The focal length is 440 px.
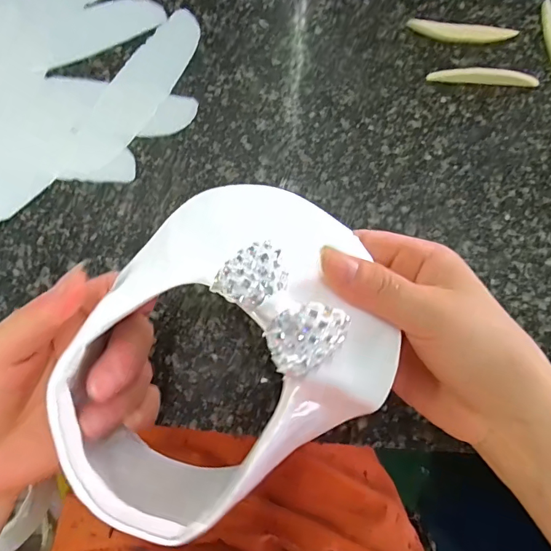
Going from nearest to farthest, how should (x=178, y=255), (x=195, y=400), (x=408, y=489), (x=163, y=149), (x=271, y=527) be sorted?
(x=178, y=255)
(x=195, y=400)
(x=163, y=149)
(x=271, y=527)
(x=408, y=489)

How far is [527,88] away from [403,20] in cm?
10.6

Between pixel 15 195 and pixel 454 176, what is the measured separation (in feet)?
1.02

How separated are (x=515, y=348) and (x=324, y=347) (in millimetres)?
81

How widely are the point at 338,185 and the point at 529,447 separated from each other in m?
0.20

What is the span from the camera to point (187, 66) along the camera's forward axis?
32.7 centimetres

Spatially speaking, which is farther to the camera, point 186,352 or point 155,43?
point 155,43

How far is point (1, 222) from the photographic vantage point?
30.3 cm

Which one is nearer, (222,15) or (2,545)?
(222,15)

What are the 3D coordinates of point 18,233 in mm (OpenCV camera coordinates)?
(-177, -29, 304)

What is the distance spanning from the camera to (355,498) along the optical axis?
378mm

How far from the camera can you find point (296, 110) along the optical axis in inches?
12.73

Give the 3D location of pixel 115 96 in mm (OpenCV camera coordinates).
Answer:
(-117, -132, 324)

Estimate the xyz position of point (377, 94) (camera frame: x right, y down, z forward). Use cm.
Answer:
(7.6, -13.4, 32.7)

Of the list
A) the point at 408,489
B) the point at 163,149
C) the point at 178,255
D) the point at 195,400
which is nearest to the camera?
the point at 178,255

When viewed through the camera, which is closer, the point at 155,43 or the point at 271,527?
the point at 155,43

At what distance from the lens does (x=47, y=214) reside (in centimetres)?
30.7

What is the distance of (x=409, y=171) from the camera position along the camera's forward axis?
31.6cm

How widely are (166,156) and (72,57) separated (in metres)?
0.11

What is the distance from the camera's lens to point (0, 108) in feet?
1.04

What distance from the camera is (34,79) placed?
323 millimetres

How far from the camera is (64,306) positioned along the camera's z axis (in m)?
0.20

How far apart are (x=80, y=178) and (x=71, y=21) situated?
0.13 metres
